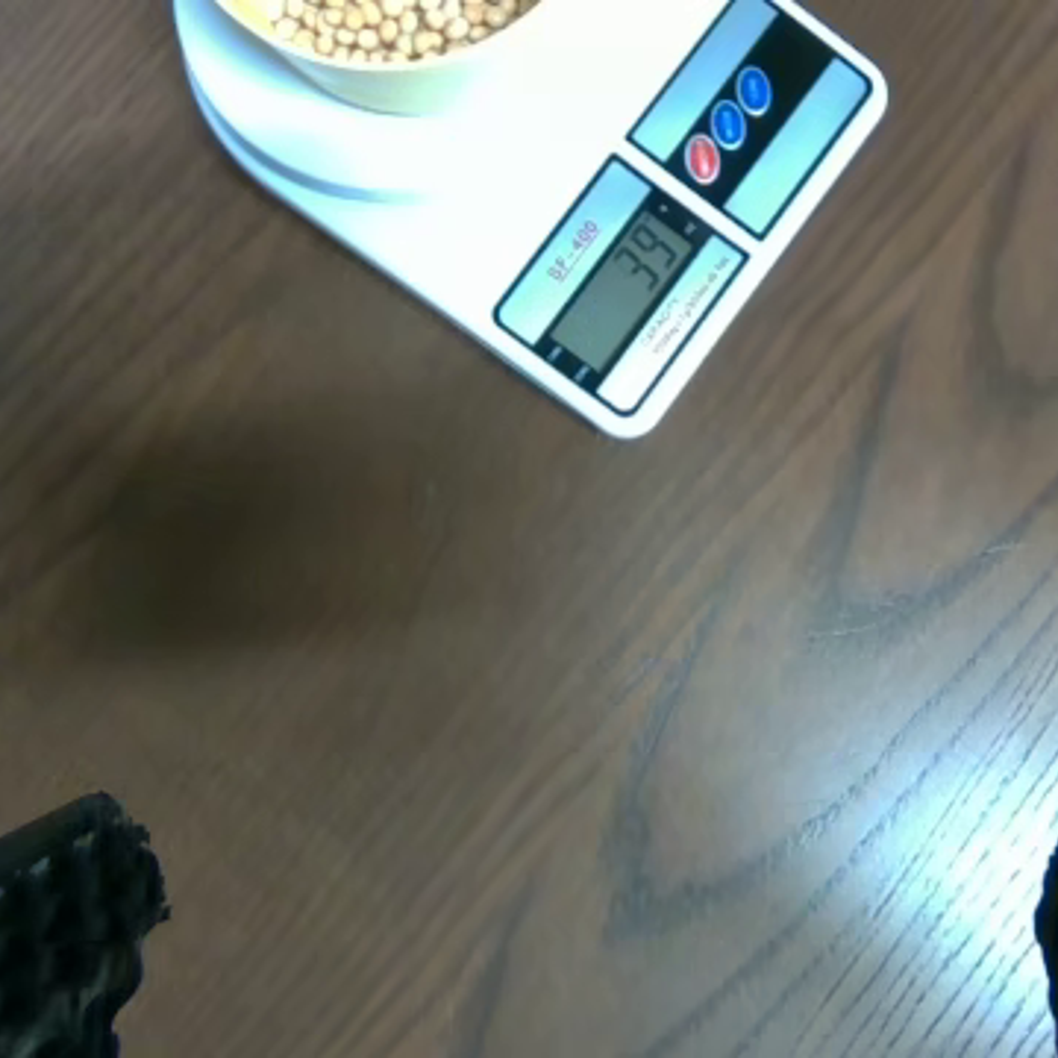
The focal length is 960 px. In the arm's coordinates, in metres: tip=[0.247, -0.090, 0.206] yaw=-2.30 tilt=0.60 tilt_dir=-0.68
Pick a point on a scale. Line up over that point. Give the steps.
Scale: pixel (580, 210)
Spot straight below the gripper: (622, 727)
Error right in the image ≈ -0.014 m
Error up in the image ≈ 0.163 m
Image right, in the arm's axes = (cos(yaw), sin(yaw)) = (cos(-2.30), sin(-2.30)) = (-0.666, -0.746)
Image up, in the arm's axes = (-sin(yaw), cos(yaw)) = (0.746, -0.666)
Move = error right * image right + error up * image up = -0.014 * (-0.666, -0.746) + 0.163 * (0.746, -0.666) = (0.131, -0.098) m
New position = tip + move = (0.247, -0.090) + (0.131, -0.098) = (0.378, -0.188) m
Length of the move = sqrt(0.131^2 + (-0.098)^2) = 0.164 m
Lined up to begin with (within 0.02 m)? 0.164 >= 0.02, so no
